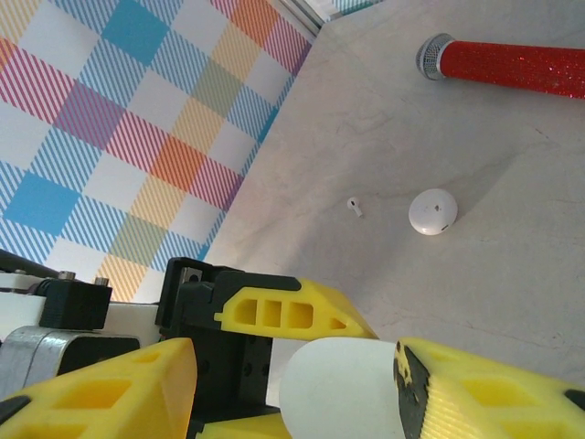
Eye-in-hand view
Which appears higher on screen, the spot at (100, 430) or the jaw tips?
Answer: In the camera image, the jaw tips appear higher than the spot at (100, 430).
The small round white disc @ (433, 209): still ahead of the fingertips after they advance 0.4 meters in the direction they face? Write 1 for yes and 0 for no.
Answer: 0
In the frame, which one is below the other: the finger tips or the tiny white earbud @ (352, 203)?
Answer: The finger tips appear below the tiny white earbud @ (352, 203) in the frame.
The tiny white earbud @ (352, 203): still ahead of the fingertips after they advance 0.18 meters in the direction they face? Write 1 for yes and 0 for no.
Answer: 1
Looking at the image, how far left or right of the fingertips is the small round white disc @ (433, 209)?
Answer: My estimate is 0.143 meters to the right.
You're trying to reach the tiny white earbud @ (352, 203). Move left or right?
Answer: Looks like right.
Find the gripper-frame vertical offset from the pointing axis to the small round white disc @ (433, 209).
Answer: It's 0.077 meters down in the gripper's frame.
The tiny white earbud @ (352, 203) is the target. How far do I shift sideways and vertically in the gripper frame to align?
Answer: It's 0.080 meters to the right and 0.114 meters down.
